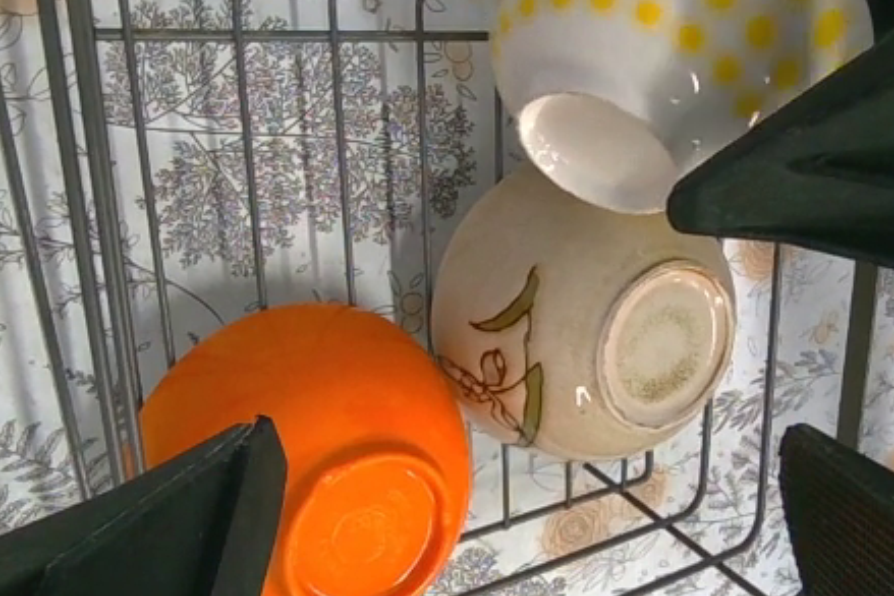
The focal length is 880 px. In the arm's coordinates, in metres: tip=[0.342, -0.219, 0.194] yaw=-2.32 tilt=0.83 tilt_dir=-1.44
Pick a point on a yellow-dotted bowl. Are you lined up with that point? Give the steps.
Yellow-dotted bowl: at (687, 9)
Going straight down, the gripper lands at: (219, 261)
Error right in the image ≈ 0.086 m
Error up in the image ≈ 0.076 m
Image right, in the arm's axes = (cos(yaw), sin(yaw)) = (cos(-2.32), sin(-2.32)) = (-0.681, -0.732)
Image up, in the arm's axes = (-sin(yaw), cos(yaw)) = (0.732, -0.681)
Move = error right × image right + error up × image up = 0.086 × (-0.681, -0.732) + 0.076 × (0.732, -0.681) = (-0.003, -0.115) m
New position = tip + move = (0.342, -0.219) + (-0.003, -0.115) = (0.339, -0.334) m
Length of the move = √((-0.003)² + (-0.115)²) = 0.115 m
Lined up (within 0.02 m)? 0.115 ≥ 0.02, so no
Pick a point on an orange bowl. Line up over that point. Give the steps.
Orange bowl: at (314, 365)
Going straight down, the gripper lands at: (219, 261)
Error right in the image ≈ 0.010 m
Error up in the image ≈ -0.023 m
Image right, in the arm's axes = (cos(yaw), sin(yaw)) = (cos(-2.32), sin(-2.32)) = (-0.681, -0.732)
Image up, in the arm's axes = (-sin(yaw), cos(yaw)) = (0.732, -0.681)
Move = error right × image right + error up × image up = 0.010 × (-0.681, -0.732) + (-0.023) × (0.732, -0.681) = (-0.024, 0.008) m
New position = tip + move = (0.342, -0.219) + (-0.024, 0.008) = (0.318, -0.211) m
Length of the move = √((-0.024)² + 0.008²) = 0.025 m
Lined up already (within 0.02 m)? 0.025 ≥ 0.02, so no
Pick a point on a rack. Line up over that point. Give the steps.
Rack: at (98, 159)
Going straight down, the gripper lands at: (219, 261)
Error right in the image ≈ -0.033 m
Error up in the image ≈ 0.036 m
Image right, in the arm's axes = (cos(yaw), sin(yaw)) = (cos(-2.32), sin(-2.32)) = (-0.681, -0.732)
Image up, in the arm's axes = (-sin(yaw), cos(yaw)) = (0.732, -0.681)
Move = error right × image right + error up × image up = -0.033 × (-0.681, -0.732) + 0.036 × (0.732, -0.681) = (0.049, 0.000) m
New position = tip + move = (0.342, -0.219) + (0.049, 0.000) = (0.391, -0.219) m
Length of the move = √(0.049² + 0.000²) = 0.049 m
Lined up already (within 0.02 m)? 0.049 ≥ 0.02, so no
